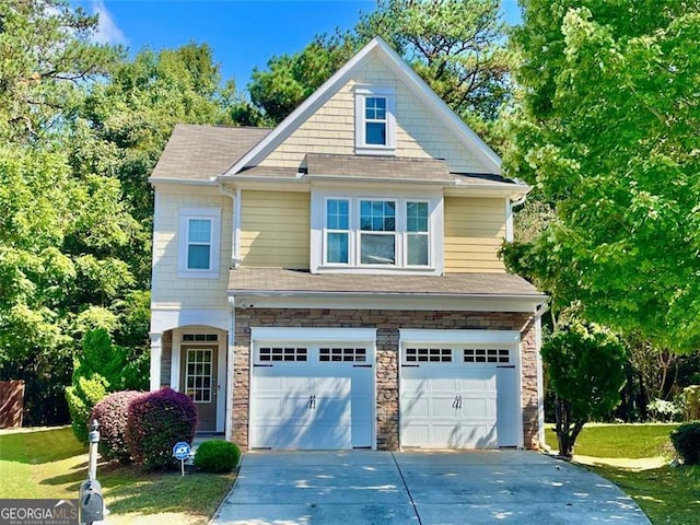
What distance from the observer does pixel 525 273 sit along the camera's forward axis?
456 inches

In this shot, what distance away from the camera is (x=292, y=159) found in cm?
1563

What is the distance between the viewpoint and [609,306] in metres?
9.95

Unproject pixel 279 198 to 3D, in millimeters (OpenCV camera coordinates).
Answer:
(-1670, -1514, 15227)

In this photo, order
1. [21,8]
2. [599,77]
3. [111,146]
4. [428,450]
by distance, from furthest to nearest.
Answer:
[21,8]
[111,146]
[428,450]
[599,77]

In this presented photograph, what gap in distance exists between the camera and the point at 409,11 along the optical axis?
30047 mm

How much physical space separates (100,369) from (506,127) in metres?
11.1

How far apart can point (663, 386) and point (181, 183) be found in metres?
16.5

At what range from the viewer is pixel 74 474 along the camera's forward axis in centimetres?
1298

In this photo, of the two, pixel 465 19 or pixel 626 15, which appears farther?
pixel 465 19

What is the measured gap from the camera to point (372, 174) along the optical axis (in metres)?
14.8

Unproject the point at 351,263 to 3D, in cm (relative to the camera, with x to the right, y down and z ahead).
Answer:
(4, 1, 1454)

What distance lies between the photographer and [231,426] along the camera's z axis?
1309 centimetres

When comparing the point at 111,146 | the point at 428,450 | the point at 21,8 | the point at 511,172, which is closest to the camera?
the point at 511,172

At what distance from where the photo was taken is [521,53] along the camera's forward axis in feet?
38.5

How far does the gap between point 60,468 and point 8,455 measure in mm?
3211

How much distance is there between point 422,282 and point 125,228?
13.3m

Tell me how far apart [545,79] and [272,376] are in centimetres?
787

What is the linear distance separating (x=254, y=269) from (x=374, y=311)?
3005mm

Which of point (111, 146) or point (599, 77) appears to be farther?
point (111, 146)

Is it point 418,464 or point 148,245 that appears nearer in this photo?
point 418,464

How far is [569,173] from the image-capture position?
962 cm

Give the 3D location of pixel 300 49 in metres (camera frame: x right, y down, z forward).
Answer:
(-2.28, -9.75, 29.48)
